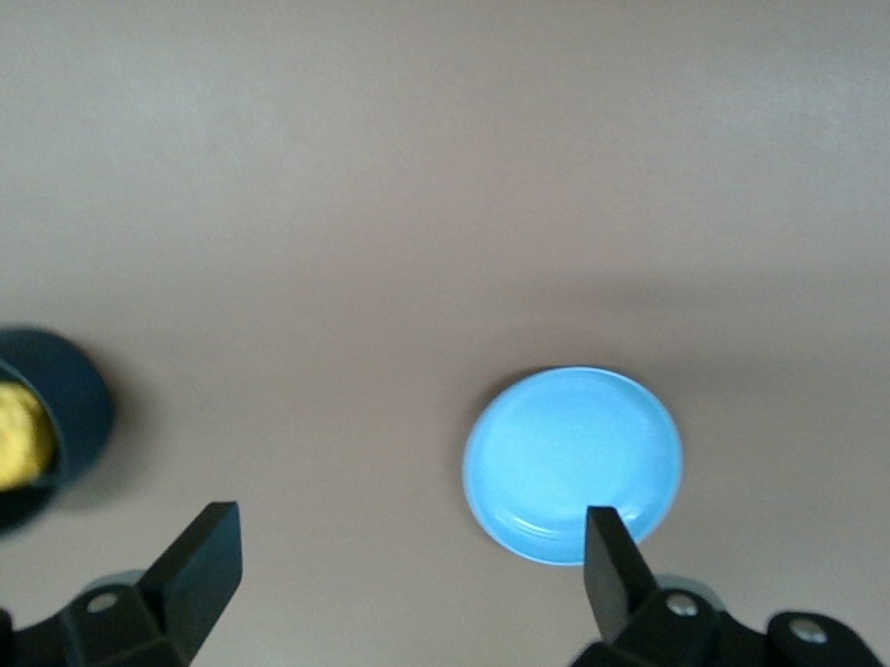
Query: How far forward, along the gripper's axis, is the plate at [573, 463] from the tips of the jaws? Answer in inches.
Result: 14.7
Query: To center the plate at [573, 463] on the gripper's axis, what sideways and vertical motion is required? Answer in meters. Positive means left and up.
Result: -0.124, -0.132
